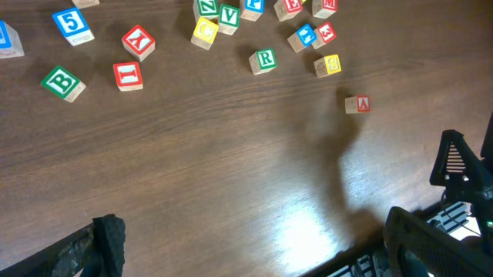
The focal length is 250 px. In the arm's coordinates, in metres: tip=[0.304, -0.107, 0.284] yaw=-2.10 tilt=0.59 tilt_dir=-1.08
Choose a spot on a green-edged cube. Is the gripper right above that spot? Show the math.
Green-edged cube: pixel (60, 81)
Spot straight below the gripper: (179, 168)
Error right in the image ~ -0.145 m
Error up in the image ~ 0.107 m
Image right, in the arm's axes = (cos(yaw), sin(yaw)) = (cos(-2.10), sin(-2.10)) = (-0.505, -0.863)
Image up, in the arm's axes = (-sin(yaw), cos(yaw)) = (0.863, -0.505)
Move = error right * image right + error up * image up = -0.145 * (-0.505, -0.863) + 0.107 * (0.863, -0.505) = (0.166, 0.071) m
New position = tip + move = (0.304, -0.107) + (0.166, 0.071) = (0.470, -0.036) m
Length of the move = sqrt(0.166**2 + 0.071**2) = 0.181 m
Lined up (within 0.02 m)? 0.181 >= 0.02, so no
